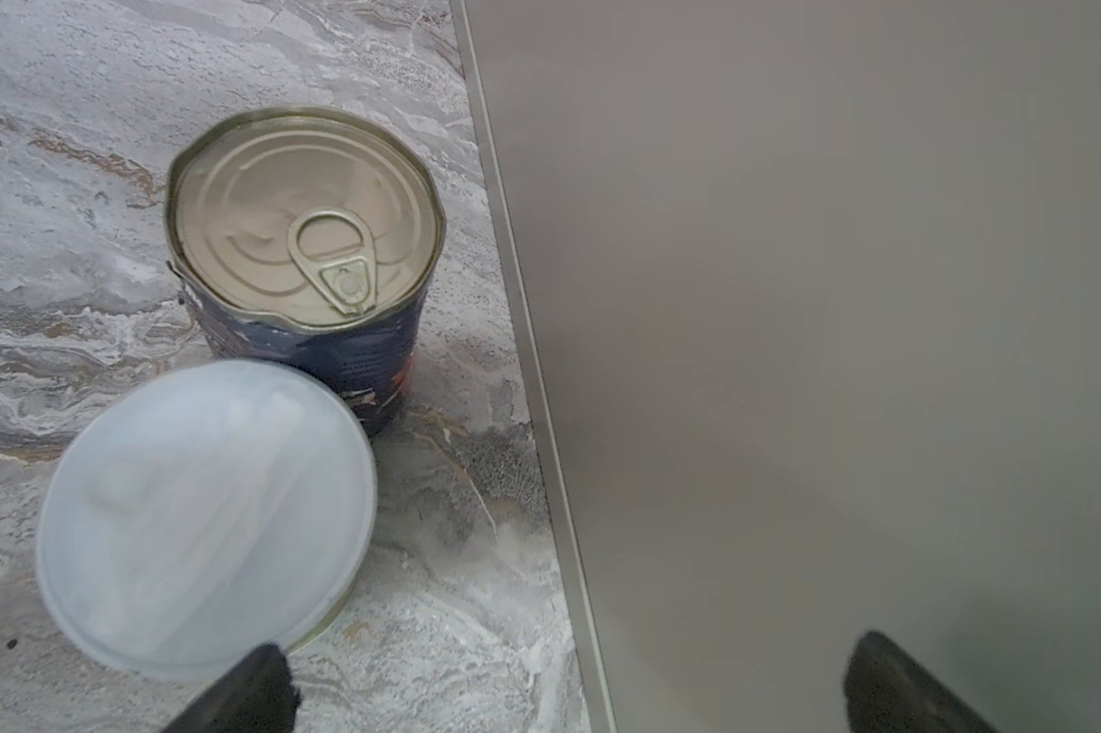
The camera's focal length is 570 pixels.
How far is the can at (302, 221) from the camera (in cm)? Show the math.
Real size ≈ 7.6 cm
Edges: (269, 360), (330, 109)
Apparent size = √((330 − 269)² + (360 − 109)²) = 258 px
Depth = focal length × real size ÷ apparent size = 570 × 7.6 ÷ 258 = 16.8 cm
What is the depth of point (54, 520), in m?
0.135
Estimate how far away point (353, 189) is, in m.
0.173
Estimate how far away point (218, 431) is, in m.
0.152
